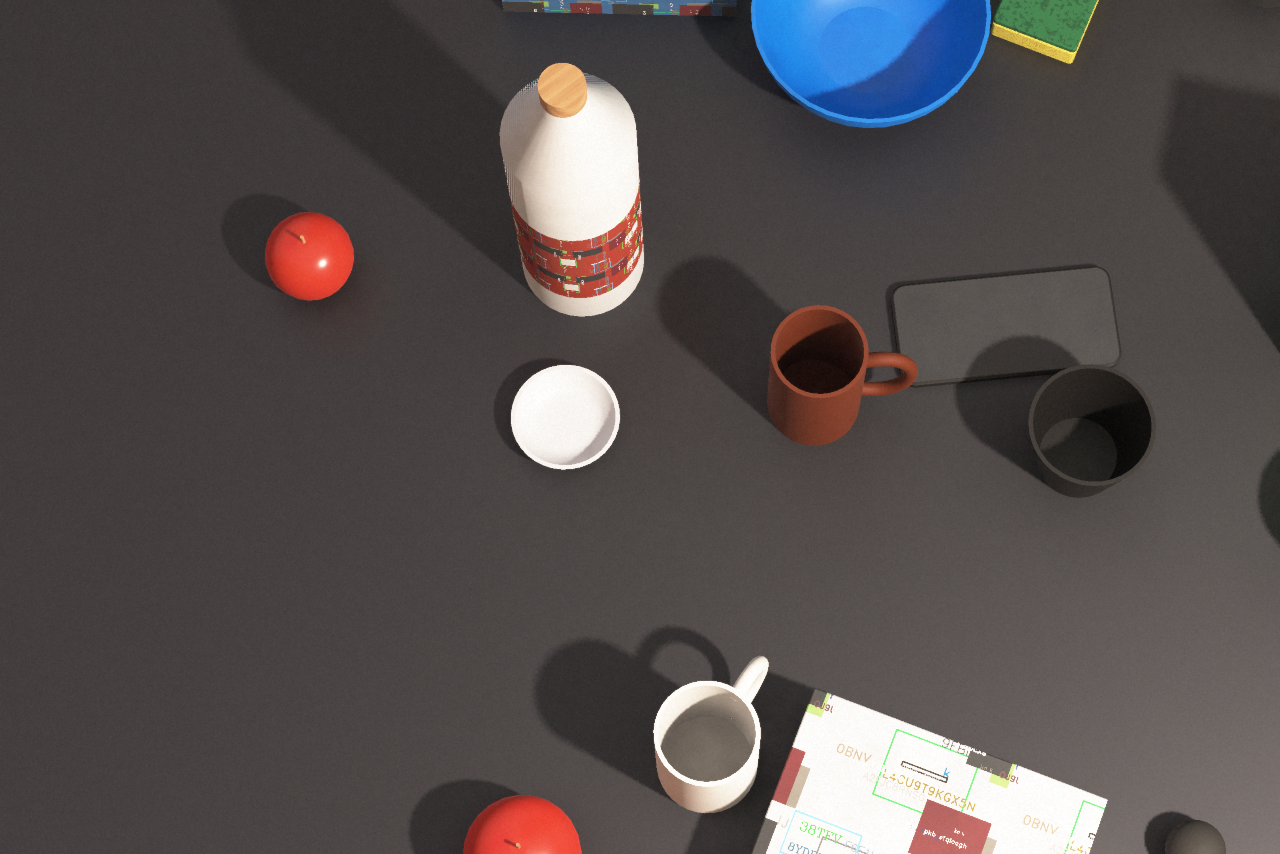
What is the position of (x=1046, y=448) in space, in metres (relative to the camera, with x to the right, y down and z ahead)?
(0.286, 0.015, 1.964)

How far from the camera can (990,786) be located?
1.84m

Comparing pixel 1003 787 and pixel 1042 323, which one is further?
pixel 1042 323

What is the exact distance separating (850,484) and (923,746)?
209mm

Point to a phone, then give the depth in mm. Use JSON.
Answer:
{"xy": [1006, 325], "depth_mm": 1987}

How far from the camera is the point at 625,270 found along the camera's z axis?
6.404 feet

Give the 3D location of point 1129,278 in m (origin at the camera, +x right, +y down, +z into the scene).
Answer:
(0.351, -0.106, 2.003)

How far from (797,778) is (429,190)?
51.4 cm

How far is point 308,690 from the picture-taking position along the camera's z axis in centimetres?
193.1

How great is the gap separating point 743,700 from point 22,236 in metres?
0.64

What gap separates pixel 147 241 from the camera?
79.86 inches

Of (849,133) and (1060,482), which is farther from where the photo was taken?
(849,133)

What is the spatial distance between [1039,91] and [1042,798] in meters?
0.53

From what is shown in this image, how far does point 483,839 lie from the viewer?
6.014 ft

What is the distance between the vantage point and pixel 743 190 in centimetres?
202.9

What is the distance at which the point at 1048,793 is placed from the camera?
6.040 ft

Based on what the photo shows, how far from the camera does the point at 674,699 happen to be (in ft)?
5.96
